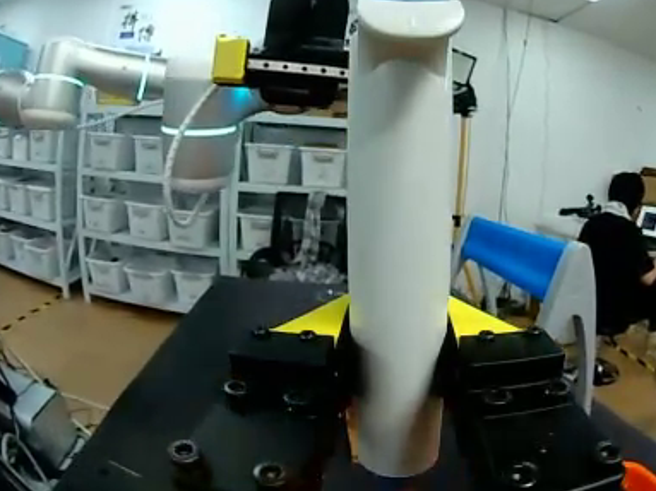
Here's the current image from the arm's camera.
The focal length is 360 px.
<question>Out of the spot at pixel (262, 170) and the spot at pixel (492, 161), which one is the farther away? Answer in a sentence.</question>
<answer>The spot at pixel (492, 161) lies farther out.</answer>
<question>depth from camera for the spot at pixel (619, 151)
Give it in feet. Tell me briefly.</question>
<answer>Around 8.6 feet.</answer>
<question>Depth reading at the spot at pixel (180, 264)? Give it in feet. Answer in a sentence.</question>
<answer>It's 7.9 feet away.</answer>
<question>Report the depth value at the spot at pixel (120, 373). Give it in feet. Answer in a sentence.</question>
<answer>It's roughly 5.2 feet from the lens.</answer>
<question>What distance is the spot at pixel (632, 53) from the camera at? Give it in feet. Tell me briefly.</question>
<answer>7.9 feet, roughly.</answer>
